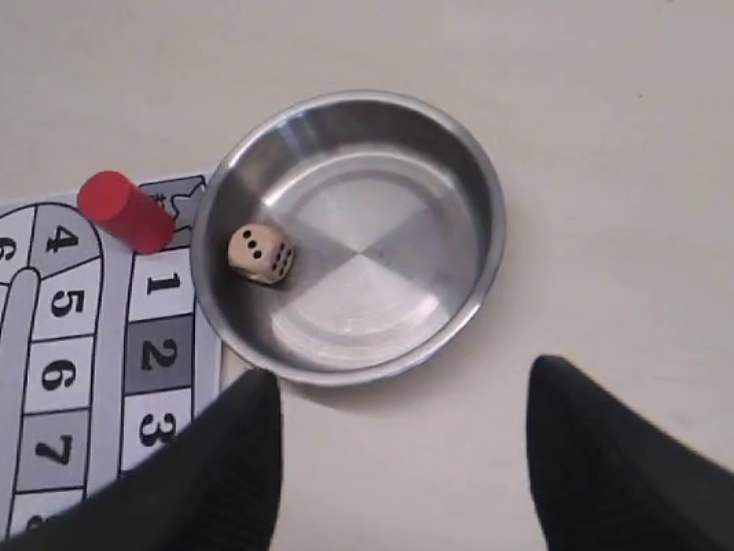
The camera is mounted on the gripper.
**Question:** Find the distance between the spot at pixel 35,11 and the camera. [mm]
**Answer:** 553 mm or so.

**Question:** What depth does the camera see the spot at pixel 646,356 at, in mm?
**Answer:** The spot at pixel 646,356 sits about 355 mm away.

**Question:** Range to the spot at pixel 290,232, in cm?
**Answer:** About 42.8 cm.

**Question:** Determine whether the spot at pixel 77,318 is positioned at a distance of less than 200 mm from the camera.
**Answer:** no

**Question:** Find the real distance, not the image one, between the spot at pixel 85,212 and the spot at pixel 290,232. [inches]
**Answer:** About 4.7 in apart.

